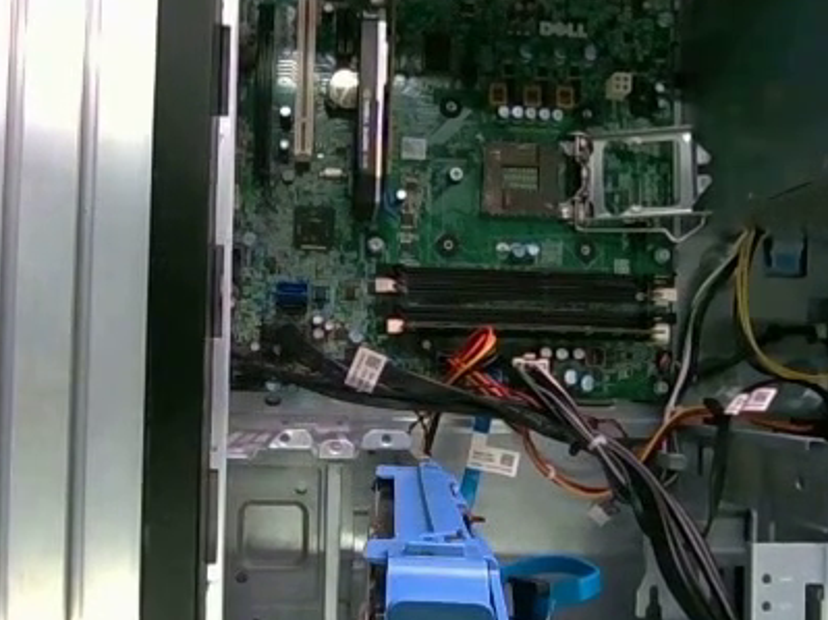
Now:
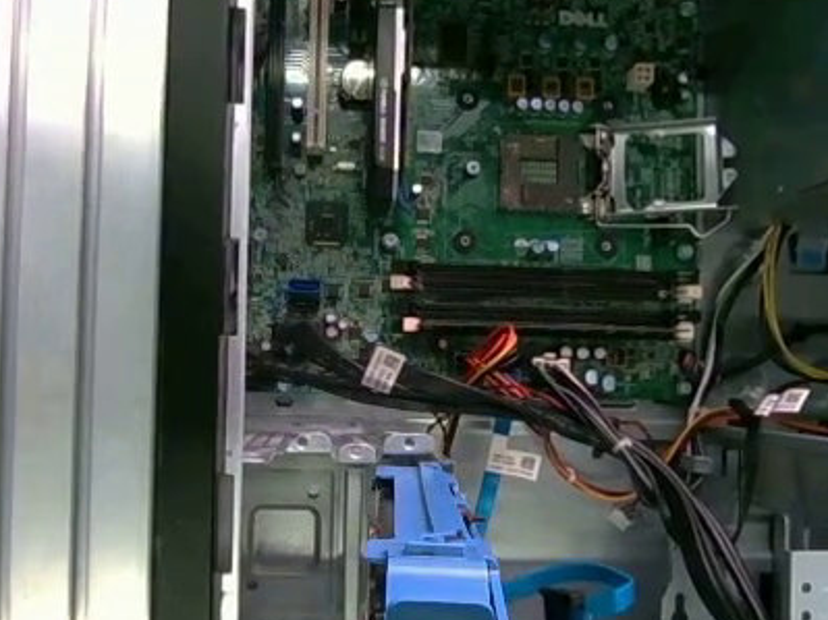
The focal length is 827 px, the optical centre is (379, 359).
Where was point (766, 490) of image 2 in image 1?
[738, 486]
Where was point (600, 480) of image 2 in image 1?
[579, 476]
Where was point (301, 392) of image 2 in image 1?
[289, 392]
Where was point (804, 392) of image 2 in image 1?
[771, 392]
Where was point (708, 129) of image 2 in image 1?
[684, 137]
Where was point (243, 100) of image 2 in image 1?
[228, 113]
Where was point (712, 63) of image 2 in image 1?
[689, 72]
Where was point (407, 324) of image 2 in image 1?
[391, 325]
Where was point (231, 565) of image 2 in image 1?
[216, 556]
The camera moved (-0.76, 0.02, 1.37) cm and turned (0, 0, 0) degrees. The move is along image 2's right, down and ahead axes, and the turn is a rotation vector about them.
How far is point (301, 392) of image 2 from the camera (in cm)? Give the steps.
In image 1: (289, 392)
Lens distortion: small
Without the rotation = (289, 392) rotated by (0, 0, 0) degrees = (289, 392)
Disparity in x = 289 - 301 = -12 px
Pixels from centre = 289 - 379 = -90 px
Depth = (focal length · move right - pixels from centre · move ahead) / disparity = (827 · (-0.76) - (-90) · 1.37) / (-12) = (-628.52 - (-123.3)) / (-12) = -505.22 / (-12) = 42.1 cm
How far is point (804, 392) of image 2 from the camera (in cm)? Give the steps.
In image 1: (771, 392)
Lens distortion: small
Without the rotation = (771, 392) rotated by (0, 0, 0) degrees = (771, 392)
Disparity in x = 771 - 804 = -33 px
Pixels from centre = 771 - 379 = 392 px
Depth = (focal length · move right - pixels from centre · move ahead) / disparity = (827 · (-0.76) - 392 · 1.37) / (-33) = (-628.52 - 537.04) / (-33) = -1165.56 / (-33) = 35.3 cm
